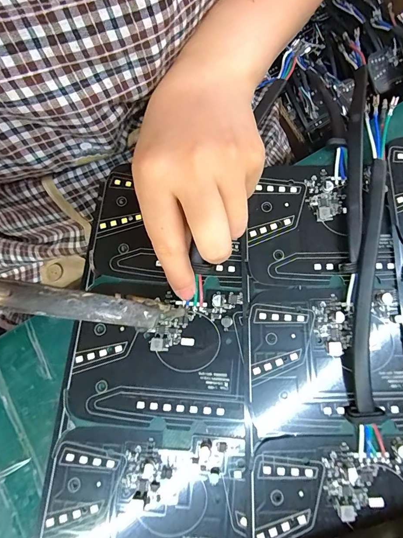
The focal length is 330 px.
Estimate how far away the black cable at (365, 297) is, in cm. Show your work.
Opposite edges: (378, 102), (365, 454)
Real span ≈ 21.2 cm
Span in pixels = √((378 - 365)² + (454 - 102)²) = 352 px
Distance = focal length · real span / span in pixels = 330 · 21.2 / 352 = 19.9 cm
